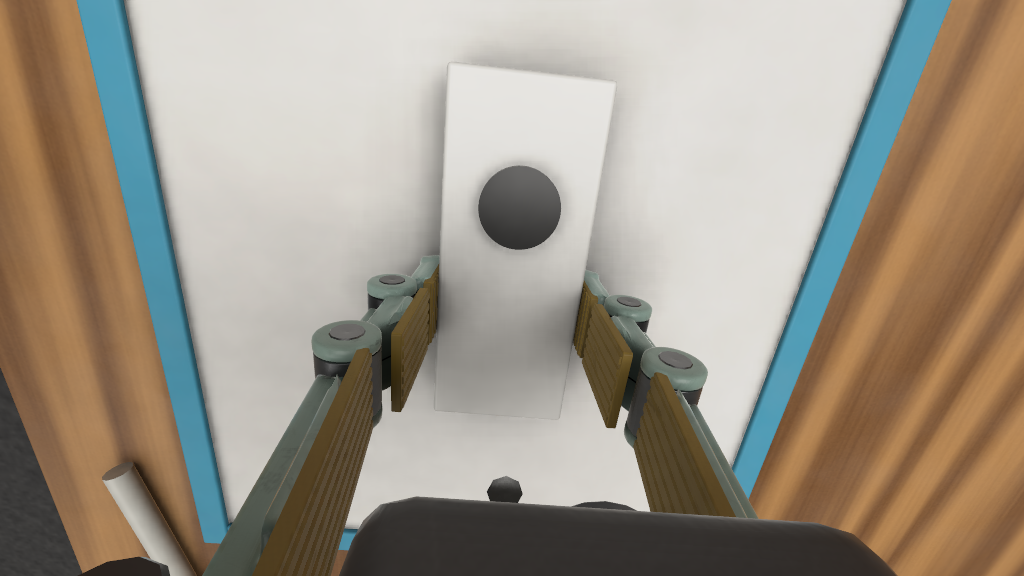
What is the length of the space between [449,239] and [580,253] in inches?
2.41

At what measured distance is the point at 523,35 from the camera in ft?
0.605

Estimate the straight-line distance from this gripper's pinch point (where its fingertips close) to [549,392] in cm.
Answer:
5.2

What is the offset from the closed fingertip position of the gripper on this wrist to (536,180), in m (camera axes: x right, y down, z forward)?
(0.012, -0.055, -0.034)

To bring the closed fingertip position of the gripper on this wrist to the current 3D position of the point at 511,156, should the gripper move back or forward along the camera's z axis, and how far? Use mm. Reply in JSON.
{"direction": "back", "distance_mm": 31}

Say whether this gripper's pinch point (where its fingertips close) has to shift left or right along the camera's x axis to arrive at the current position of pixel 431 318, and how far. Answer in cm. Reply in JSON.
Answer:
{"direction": "left", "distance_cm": 3.6}

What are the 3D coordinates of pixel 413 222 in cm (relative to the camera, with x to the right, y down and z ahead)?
(-5.2, -3.5, 21.4)

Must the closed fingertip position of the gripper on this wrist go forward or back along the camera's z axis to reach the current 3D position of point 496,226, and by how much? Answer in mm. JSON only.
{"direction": "back", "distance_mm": 27}

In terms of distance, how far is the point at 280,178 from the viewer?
205mm

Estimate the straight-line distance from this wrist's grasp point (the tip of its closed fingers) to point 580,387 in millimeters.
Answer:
83

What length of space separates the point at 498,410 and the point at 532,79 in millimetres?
162

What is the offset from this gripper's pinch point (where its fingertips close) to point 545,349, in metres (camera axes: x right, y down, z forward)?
(0.019, 0.022, 0.002)

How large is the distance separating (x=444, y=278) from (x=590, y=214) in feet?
0.244

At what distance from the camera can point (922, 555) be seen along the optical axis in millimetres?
324

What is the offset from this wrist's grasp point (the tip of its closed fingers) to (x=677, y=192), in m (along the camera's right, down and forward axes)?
(0.088, -0.059, 0.005)

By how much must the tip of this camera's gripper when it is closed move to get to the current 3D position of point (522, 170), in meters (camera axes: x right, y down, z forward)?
(0.006, -0.059, -0.035)

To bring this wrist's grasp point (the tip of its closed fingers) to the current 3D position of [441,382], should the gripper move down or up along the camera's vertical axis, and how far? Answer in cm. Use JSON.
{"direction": "down", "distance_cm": 4.0}

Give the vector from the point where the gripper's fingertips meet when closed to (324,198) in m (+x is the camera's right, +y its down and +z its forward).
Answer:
(-0.095, -0.056, 0.003)

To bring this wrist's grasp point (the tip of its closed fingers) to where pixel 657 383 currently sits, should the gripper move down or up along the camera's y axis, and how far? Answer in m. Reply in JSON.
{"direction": "down", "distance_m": 0.020}

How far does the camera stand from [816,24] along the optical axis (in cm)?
18.5
